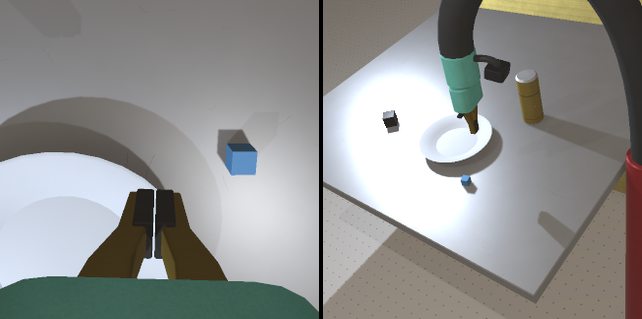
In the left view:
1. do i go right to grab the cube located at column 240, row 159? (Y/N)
Y
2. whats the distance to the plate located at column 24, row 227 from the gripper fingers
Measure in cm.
The plate located at column 24, row 227 is 15.1cm away.
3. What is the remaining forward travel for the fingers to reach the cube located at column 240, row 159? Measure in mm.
Around 91mm to go.
